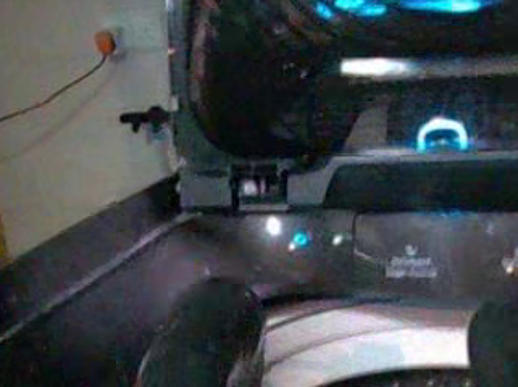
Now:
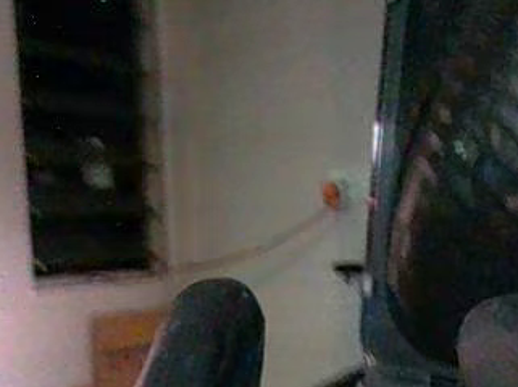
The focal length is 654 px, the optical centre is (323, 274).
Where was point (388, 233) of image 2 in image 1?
[187, 55]
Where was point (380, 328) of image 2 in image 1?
[189, 137]
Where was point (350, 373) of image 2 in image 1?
[168, 177]
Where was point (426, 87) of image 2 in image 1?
out of view
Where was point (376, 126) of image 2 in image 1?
out of view
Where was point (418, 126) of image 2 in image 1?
out of view
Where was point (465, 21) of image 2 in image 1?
out of view
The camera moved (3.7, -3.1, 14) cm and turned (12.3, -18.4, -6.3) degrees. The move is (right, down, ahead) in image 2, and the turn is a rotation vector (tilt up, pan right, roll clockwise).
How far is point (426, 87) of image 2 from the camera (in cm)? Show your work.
In image 1: out of view, so can't triangulate
Depth by eye ~ 39.2 cm
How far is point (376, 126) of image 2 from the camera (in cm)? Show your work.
In image 1: out of view, so can't triangulate
Depth by eye ~ 42.1 cm
